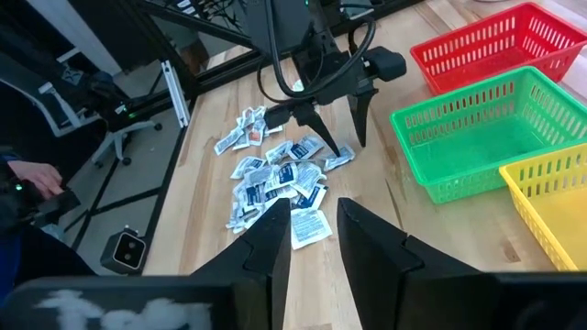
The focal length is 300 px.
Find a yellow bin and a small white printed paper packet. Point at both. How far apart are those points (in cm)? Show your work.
Yellow bin: pixel (545, 179), depth ~ 26.3 cm
Small white printed paper packet: pixel (310, 227), depth ~ 35.8 cm
Difference in the image plane ~ 21.1 cm
Depth difference = 35.8 - 26.3 = 9.5 cm
Distance = sqrt(difference in the image plane**2 + depth difference**2) = sqrt(21.1**2 + 9.5**2) = 23.1 cm
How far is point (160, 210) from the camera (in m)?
0.50
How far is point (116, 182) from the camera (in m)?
2.29
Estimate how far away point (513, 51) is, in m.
0.40
